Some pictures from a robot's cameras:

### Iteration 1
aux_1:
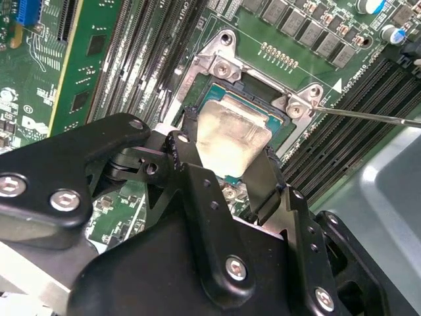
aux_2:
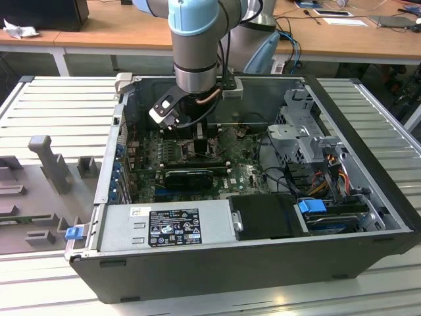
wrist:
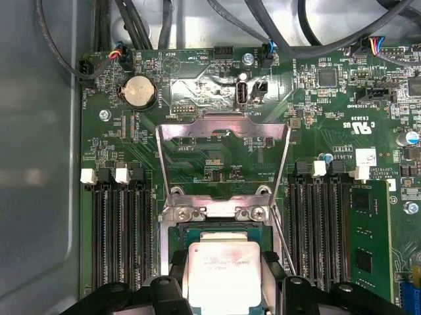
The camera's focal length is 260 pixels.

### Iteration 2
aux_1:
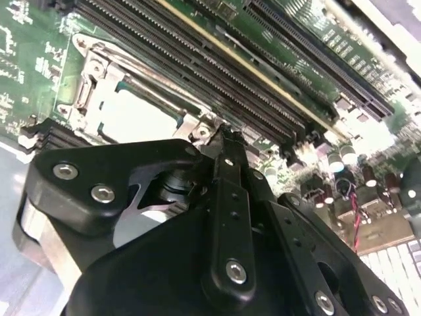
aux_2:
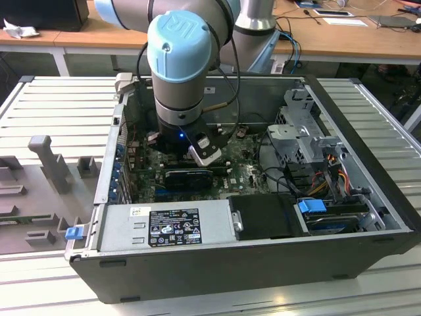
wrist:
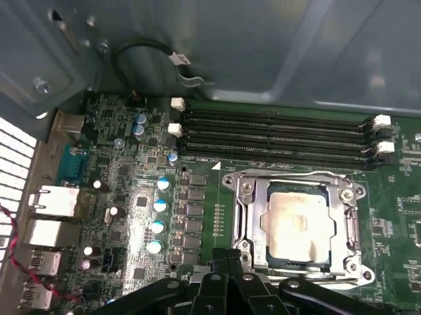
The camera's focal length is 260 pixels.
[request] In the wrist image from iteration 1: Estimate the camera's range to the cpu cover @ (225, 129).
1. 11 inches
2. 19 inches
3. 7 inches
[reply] 3
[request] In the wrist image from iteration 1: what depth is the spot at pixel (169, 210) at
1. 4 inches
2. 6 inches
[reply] 2
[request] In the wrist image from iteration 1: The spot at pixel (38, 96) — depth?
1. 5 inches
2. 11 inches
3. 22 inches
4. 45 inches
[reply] 1
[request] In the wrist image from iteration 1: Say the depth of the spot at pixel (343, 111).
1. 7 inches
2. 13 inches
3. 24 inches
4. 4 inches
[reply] 1
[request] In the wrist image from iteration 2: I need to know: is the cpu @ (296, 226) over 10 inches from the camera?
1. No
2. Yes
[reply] 1
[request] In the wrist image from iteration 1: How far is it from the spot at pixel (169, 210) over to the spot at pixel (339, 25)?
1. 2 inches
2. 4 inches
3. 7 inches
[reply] 3
